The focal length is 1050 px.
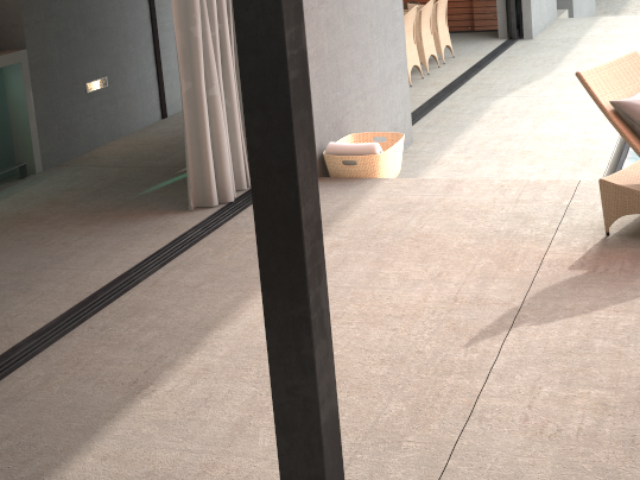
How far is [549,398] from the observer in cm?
374

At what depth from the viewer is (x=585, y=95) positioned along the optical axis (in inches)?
401

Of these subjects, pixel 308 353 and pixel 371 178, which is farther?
pixel 371 178

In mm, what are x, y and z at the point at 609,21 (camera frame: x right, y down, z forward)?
(4308, -3212, 15286)

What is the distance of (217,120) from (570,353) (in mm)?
2919

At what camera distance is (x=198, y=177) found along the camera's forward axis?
6.29 metres

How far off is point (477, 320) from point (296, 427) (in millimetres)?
1928

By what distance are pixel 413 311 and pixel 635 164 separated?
1684 millimetres

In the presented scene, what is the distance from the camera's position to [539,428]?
140 inches

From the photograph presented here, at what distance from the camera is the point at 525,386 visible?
12.6ft

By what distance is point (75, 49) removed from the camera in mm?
7933

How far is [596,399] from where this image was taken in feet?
12.1

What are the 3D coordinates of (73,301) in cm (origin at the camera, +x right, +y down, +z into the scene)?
(-116, 28, 502)

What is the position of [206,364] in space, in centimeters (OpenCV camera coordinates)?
(-45, 48, 426)

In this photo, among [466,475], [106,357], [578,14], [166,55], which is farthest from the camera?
[578,14]

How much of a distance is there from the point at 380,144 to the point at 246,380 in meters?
3.53

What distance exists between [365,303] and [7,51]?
12.8ft

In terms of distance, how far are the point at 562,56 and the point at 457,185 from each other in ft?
22.4

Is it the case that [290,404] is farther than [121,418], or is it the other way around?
[121,418]

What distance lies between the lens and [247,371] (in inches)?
164

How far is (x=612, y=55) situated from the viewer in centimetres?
1237

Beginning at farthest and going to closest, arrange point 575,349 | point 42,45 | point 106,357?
point 42,45
point 106,357
point 575,349

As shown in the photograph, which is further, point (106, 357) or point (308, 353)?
point (106, 357)
